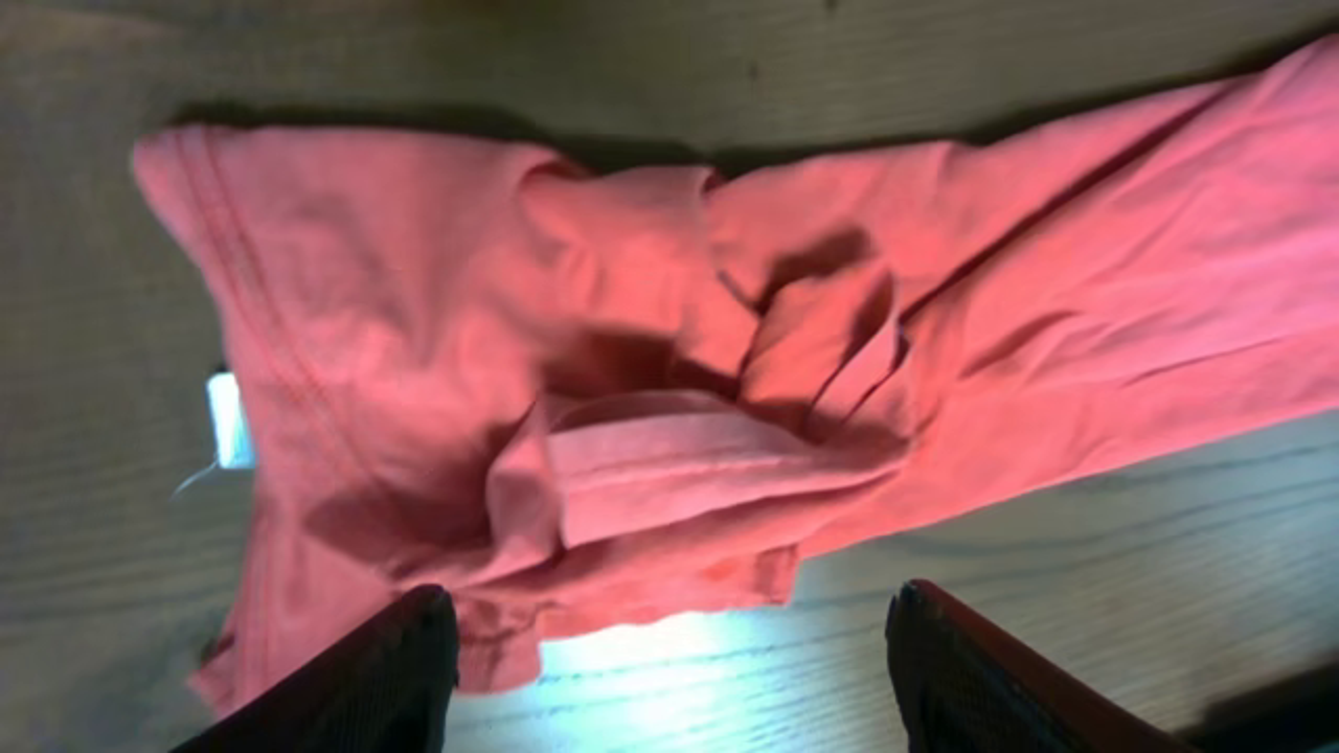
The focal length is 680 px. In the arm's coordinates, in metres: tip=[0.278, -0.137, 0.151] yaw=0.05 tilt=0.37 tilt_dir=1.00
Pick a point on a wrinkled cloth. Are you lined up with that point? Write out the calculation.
Wrinkled cloth: pixel (620, 385)
Where the gripper would land: (584, 425)
Offset right in the picture ≈ 0.014 m
Offset up in the picture ≈ 0.008 m
Picture right, in the arm's axes = (cos(yaw), sin(yaw)) = (cos(0.05), sin(0.05)) = (0.999, 0.050)
Picture up, in the arm's axes = (-sin(yaw), cos(yaw)) = (-0.050, 0.999)
Move = offset right × picture right + offset up × picture up = 0.014 × (0.999, 0.050) + 0.008 × (-0.050, 0.999) = (0.014, 0.009) m
Target = tip + move = (0.278, -0.137) + (0.014, 0.009) = (0.292, -0.128) m
Distance to move = √(0.014² + 0.009²) = 0.017 m
Lined up (within 0.02 m)? 0.017 < 0.02, so yes
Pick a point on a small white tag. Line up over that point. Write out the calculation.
Small white tag: pixel (235, 450)
Where the gripper would land: (584, 425)
Offset right in the picture ≈ -0.115 m
Offset up in the picture ≈ -0.012 m
Picture right, in the arm's axes = (cos(yaw), sin(yaw)) = (cos(0.05), sin(0.05)) = (0.999, 0.050)
Picture up, in the arm's axes = (-sin(yaw), cos(yaw)) = (-0.050, 0.999)
Move = offset right × picture right + offset up × picture up = -0.115 × (0.999, 0.050) + (-0.012) × (-0.050, 0.999) = (-0.114, -0.018) m
Target = tip + move = (0.278, -0.137) + (-0.114, -0.018) = (0.164, -0.155) m
Distance to move = √((-0.114)² + (-0.018)²) = 0.115 m
Lined up before moving (within 0.02 m)? 0.115 ≥ 0.02, so no
